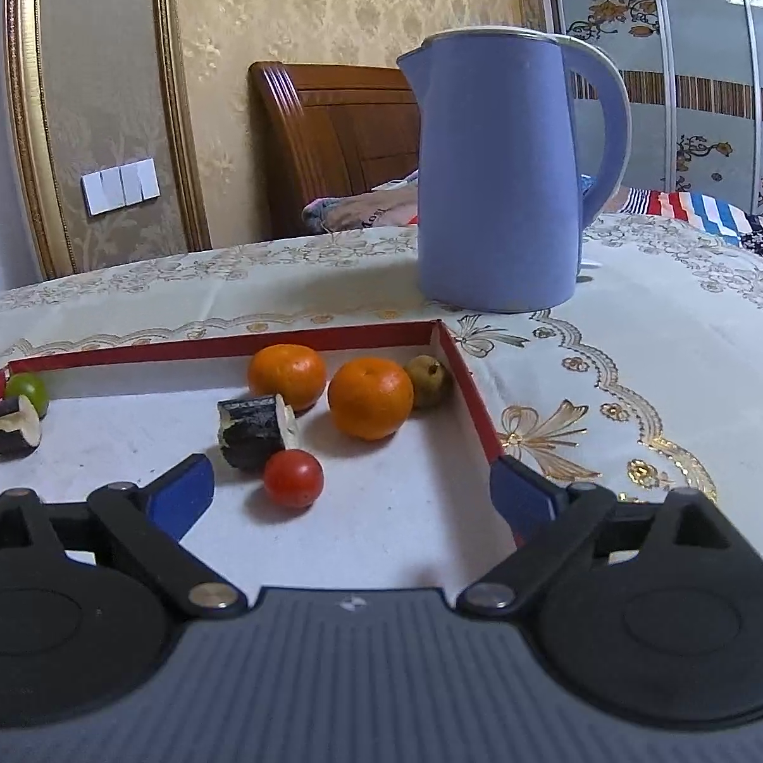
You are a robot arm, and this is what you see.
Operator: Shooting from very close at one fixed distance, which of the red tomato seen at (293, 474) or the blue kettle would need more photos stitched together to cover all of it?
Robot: The blue kettle
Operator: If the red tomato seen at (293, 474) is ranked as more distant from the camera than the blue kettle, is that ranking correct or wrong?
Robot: Wrong
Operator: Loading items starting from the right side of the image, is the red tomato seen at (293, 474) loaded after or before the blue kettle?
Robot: After
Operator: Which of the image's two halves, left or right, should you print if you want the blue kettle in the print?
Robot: Right
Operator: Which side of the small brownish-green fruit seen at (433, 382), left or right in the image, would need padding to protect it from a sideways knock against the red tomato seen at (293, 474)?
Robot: Left
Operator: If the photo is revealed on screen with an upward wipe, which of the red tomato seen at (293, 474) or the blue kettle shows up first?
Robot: The red tomato
